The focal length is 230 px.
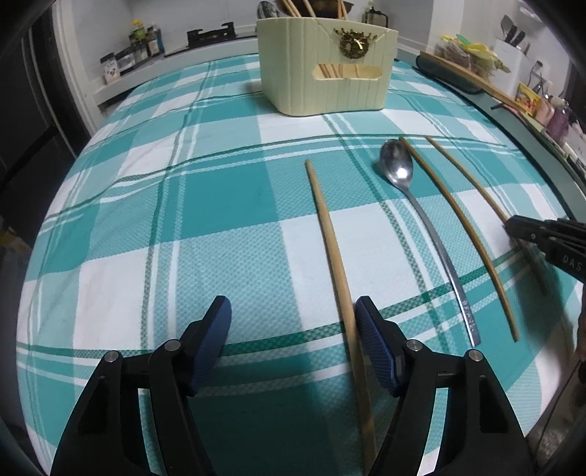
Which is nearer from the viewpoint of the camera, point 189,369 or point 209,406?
point 189,369

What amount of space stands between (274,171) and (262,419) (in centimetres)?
17.8

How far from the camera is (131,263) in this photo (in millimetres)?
138

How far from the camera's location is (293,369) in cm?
10.4

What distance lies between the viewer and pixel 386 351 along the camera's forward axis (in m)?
0.070

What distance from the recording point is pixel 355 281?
131 mm

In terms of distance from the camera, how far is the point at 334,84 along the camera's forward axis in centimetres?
21.4

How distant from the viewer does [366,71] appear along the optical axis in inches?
8.17

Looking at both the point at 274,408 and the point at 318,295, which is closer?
the point at 274,408

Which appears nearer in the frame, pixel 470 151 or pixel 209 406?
pixel 209 406

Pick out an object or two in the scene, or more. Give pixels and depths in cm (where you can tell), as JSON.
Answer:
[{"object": "tablecloth", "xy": [220, 205], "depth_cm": 16.6}, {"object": "utensil holder", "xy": [326, 70], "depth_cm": 19.6}, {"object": "gold ornament", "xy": [353, 45]}]

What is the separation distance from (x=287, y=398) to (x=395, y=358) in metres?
0.062

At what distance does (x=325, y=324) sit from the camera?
4.62 inches

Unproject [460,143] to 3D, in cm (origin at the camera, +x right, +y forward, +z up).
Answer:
(24.0, 23.1, 14.1)

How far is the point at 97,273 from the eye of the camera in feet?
0.433

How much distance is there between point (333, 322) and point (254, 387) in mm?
56

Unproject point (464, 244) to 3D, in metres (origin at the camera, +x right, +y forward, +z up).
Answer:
(0.139, 0.142, -0.001)

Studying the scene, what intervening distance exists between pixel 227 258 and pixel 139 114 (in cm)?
39.0
